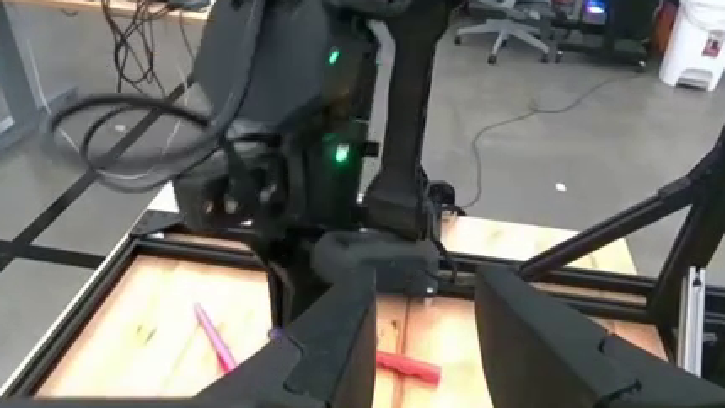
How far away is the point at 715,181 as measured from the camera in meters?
0.582

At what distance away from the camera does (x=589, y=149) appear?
281.6 centimetres

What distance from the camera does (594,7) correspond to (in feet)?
12.189

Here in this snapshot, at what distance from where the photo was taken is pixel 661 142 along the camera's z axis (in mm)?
2924

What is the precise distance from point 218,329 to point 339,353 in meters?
0.656

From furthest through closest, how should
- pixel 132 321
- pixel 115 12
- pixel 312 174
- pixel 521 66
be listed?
pixel 521 66
pixel 115 12
pixel 132 321
pixel 312 174

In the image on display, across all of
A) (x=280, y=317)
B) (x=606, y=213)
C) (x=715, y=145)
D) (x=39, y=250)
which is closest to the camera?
(x=280, y=317)

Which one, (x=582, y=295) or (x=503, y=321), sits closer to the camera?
(x=503, y=321)

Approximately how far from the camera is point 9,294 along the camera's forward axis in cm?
189.1

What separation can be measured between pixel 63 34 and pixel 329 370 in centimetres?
431.9

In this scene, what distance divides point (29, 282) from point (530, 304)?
221.6 cm

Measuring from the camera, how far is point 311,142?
0.304 meters

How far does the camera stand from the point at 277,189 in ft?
0.988

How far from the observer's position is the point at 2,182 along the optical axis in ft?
7.835

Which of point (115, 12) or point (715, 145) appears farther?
point (115, 12)

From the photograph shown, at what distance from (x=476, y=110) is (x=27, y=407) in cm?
319.5

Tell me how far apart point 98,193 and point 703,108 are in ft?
11.227

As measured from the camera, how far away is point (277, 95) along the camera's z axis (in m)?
0.265

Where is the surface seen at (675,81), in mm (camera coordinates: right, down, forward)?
(2069, -808, 3513)

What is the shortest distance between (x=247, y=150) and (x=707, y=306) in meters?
0.717

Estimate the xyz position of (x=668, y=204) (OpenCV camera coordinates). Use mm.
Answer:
(350, 1, 610)

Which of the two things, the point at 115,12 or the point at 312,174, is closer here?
the point at 312,174

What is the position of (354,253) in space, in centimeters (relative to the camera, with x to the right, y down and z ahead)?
(-0.4, 2.7, 30.0)
